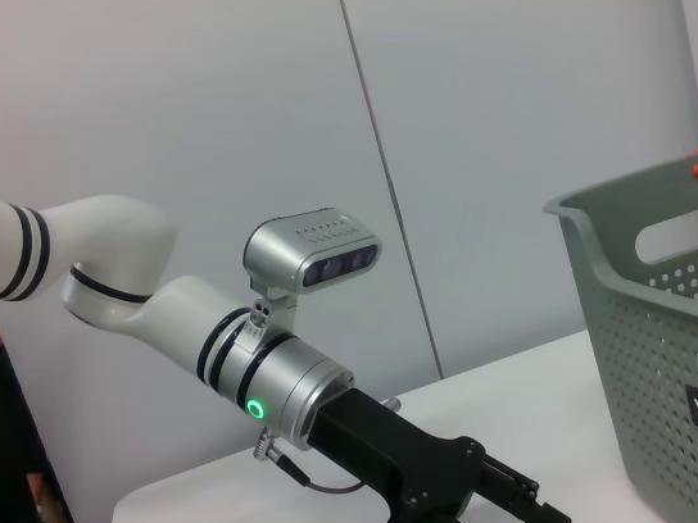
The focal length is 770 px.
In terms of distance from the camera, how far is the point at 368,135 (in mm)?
789

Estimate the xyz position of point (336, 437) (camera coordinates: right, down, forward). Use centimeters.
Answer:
(-0.7, 10.5, 46.2)

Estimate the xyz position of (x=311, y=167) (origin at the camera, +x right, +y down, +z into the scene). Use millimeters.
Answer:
(-38, -95, 783)

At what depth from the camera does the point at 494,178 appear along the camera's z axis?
2.691 ft

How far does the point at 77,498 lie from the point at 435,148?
502mm

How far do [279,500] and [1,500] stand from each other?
26.5 cm

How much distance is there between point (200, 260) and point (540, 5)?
43.0cm

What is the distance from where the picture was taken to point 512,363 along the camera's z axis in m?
0.781

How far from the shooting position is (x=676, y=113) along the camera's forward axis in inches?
33.22

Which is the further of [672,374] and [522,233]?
[522,233]

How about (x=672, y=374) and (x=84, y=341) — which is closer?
(x=672, y=374)

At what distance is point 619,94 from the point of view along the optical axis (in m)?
0.829

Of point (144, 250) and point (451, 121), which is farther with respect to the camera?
point (451, 121)

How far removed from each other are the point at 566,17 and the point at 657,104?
0.140 meters

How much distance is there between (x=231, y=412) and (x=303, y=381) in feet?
1.116

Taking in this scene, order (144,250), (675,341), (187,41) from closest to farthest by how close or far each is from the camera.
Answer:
(675,341) < (144,250) < (187,41)

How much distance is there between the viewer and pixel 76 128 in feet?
2.412

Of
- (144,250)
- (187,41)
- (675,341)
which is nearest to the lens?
(675,341)

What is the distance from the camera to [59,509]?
779mm

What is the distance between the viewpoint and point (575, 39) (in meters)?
0.811

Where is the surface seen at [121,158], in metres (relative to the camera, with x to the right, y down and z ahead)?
(-0.215, -0.098, 0.747)

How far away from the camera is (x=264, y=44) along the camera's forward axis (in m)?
0.755

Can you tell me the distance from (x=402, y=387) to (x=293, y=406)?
1.234ft
